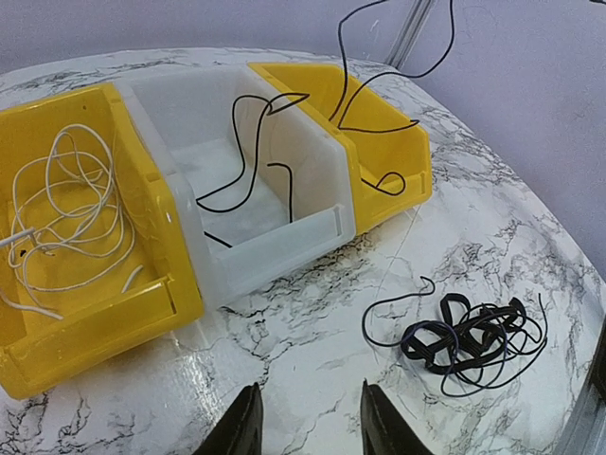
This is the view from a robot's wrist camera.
Of the point at [345, 424] and the point at [316, 163], the lower depth value goes to the point at [345, 424].
When the point at [291, 323] and the point at [466, 148] are compared by camera distance, the farther is the point at [466, 148].
Looking through the camera, the point at [258, 252] is about 18.2 cm away.
The point at [291, 323] and the point at [466, 148] are 46.3 cm apart.
The photo places the point at [311, 17] at a depth of 54.0 cm.
The point at [234, 119] is at a depth of 28.0 cm.
The point at [345, 424] and the point at [234, 119] are 26.3 cm apart.
